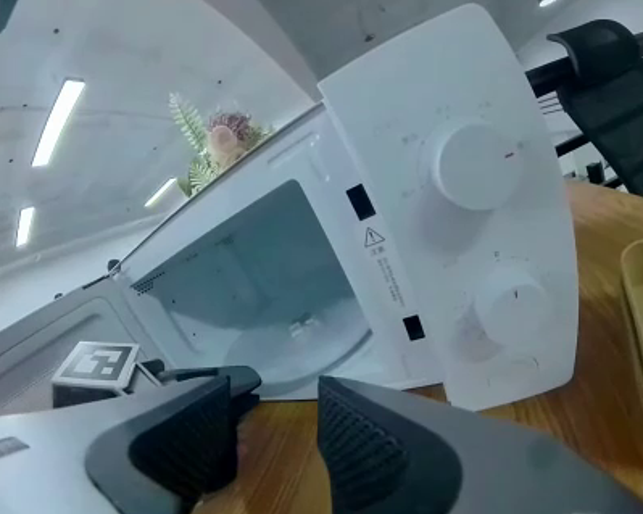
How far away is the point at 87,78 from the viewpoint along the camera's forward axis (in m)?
1.567

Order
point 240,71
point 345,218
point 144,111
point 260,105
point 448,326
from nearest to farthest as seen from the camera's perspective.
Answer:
point 448,326 < point 345,218 < point 144,111 < point 240,71 < point 260,105

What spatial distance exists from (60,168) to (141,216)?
2.536 m

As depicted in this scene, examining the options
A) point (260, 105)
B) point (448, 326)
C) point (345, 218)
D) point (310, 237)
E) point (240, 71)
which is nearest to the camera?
point (448, 326)

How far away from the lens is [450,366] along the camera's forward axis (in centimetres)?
15.2

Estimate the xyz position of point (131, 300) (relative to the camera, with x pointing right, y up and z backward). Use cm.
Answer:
(-25.2, -5.9, -26.2)

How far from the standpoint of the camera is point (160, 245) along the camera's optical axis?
0.219m

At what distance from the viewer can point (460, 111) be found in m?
0.097

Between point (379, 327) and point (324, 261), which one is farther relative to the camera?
point (324, 261)

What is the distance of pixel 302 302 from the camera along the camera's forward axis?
0.441 metres

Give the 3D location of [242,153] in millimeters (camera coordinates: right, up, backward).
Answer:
(-83, 113, -243)

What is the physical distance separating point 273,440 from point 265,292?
1.084 feet

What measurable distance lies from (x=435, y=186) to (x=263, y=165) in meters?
0.113

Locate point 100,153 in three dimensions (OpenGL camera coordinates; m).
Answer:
(-3.408, 1.690, -2.721)

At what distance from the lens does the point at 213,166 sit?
9.37 inches

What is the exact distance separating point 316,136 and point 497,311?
144mm

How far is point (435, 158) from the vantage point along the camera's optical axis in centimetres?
10.0

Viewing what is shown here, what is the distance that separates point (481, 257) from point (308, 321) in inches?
11.06

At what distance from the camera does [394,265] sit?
0.168 metres

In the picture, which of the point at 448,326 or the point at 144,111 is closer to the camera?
the point at 448,326

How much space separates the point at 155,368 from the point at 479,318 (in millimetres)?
242

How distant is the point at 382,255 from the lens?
168 mm

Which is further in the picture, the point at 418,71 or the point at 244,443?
the point at 244,443
